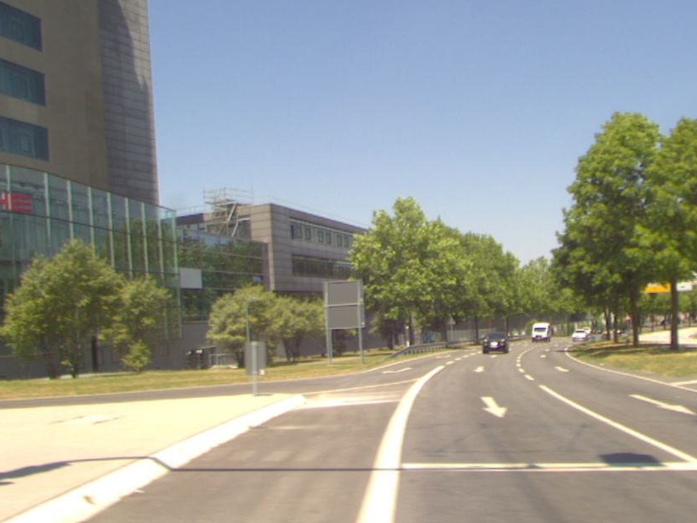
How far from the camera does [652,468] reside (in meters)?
9.17

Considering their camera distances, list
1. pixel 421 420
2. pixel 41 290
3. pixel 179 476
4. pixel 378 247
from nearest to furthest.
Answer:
pixel 179 476 < pixel 421 420 < pixel 41 290 < pixel 378 247

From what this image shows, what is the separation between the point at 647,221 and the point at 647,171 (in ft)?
12.3

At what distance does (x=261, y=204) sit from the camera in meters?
78.8

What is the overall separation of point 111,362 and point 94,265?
1504 cm

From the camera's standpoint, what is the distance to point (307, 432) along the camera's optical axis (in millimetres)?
13140

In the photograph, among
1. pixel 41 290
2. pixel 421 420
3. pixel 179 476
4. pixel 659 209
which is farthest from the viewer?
pixel 659 209

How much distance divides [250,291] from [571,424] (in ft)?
144

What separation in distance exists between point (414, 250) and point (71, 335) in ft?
149

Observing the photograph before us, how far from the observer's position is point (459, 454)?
1029 cm

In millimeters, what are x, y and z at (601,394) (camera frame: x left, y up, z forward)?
(-6396, -3220, 20673)

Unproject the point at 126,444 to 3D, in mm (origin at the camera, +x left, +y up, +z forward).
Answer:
(2846, -2246, 10531)

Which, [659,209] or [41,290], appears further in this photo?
[659,209]

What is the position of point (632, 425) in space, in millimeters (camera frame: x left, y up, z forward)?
(-4683, -2602, 13430)

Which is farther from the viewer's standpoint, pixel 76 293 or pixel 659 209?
pixel 659 209

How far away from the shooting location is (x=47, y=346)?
1386 inches

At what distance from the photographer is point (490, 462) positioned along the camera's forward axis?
32.0ft

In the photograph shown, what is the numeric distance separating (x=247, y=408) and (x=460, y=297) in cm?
6340

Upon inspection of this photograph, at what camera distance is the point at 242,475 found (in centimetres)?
888

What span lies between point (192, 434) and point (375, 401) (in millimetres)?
8518

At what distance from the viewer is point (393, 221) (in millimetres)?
79302

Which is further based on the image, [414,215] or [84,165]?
[414,215]

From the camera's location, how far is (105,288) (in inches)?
1430
